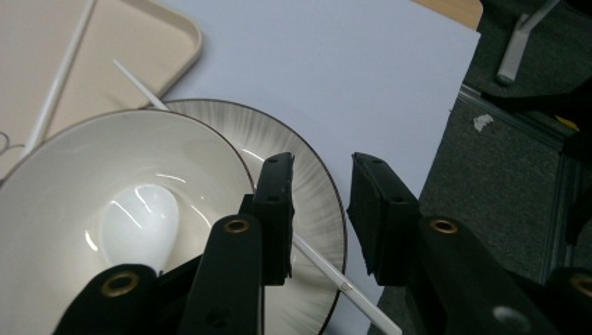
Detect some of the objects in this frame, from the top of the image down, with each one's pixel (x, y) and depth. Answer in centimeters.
beige tray: [158, 43], 26.3 cm
white chopstick: [39, 130], 21.8 cm
white bowl: [53, 205], 14.9 cm
white spoon: [140, 225], 17.1 cm
white plate: [306, 300], 17.3 cm

